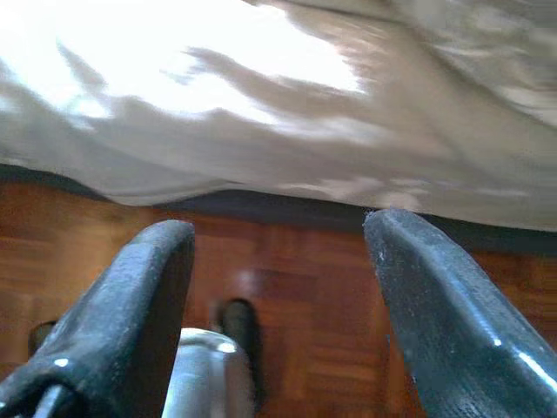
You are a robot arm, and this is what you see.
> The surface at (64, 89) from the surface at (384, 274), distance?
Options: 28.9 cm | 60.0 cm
28.9 cm
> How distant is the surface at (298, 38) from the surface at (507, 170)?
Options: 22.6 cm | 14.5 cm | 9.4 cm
22.6 cm
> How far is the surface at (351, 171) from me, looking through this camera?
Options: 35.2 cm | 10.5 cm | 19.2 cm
35.2 cm
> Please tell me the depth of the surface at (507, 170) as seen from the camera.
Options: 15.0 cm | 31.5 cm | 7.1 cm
31.5 cm
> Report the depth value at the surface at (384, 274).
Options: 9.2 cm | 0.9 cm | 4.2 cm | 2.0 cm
9.2 cm
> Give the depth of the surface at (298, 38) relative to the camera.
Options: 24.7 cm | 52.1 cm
24.7 cm
